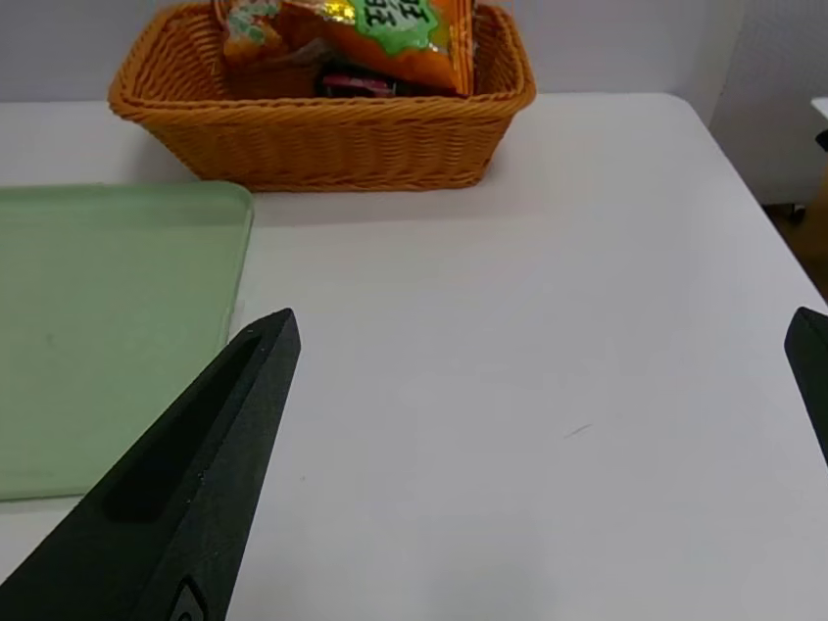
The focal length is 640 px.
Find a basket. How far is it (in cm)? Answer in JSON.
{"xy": [268, 138], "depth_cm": 45.2}
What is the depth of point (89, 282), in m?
0.418
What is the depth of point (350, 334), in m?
0.402
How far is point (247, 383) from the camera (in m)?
0.103
